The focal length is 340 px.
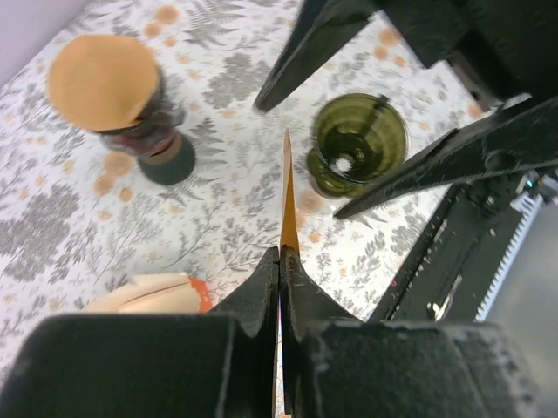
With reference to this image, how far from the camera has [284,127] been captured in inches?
22.95

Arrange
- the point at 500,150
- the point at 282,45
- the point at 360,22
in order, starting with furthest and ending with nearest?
1. the point at 282,45
2. the point at 360,22
3. the point at 500,150

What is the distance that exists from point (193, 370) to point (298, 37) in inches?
5.48

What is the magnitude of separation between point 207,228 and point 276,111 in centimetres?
23.3

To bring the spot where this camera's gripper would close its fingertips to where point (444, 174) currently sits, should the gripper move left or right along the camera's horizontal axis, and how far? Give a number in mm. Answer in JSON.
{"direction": "right", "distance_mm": 63}

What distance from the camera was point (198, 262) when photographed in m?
0.523

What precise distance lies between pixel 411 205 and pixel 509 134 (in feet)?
1.577

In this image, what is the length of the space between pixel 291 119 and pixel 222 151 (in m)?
0.130

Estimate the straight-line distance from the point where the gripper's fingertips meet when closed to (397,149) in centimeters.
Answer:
27.4

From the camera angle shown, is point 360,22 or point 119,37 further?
point 119,37

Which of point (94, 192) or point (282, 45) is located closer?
point (94, 192)

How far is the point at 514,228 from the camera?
22.38 inches

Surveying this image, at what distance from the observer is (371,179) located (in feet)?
1.217

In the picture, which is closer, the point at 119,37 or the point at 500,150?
the point at 500,150

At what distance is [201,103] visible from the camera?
1.906 feet

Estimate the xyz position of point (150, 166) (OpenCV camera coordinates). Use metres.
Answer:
(-0.193, -0.062, 0.491)

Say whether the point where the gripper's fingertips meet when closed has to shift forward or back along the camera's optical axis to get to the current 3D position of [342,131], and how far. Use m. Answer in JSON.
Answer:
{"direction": "forward", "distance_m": 0.256}

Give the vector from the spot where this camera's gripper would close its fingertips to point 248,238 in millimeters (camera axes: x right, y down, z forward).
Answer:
(-55, 25, 388)

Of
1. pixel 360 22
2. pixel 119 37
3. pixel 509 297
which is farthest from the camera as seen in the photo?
pixel 509 297

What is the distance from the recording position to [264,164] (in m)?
0.566

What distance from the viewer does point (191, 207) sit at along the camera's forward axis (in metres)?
0.541

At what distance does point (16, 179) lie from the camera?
529mm

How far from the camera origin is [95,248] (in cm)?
51.6

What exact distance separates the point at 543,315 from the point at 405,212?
273 millimetres

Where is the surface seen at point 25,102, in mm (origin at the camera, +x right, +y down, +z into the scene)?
(-426, -178, 557)

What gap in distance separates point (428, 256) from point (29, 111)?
2.273 feet

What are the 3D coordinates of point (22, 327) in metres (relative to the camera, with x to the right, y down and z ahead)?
(-0.375, 0.169, 0.484)
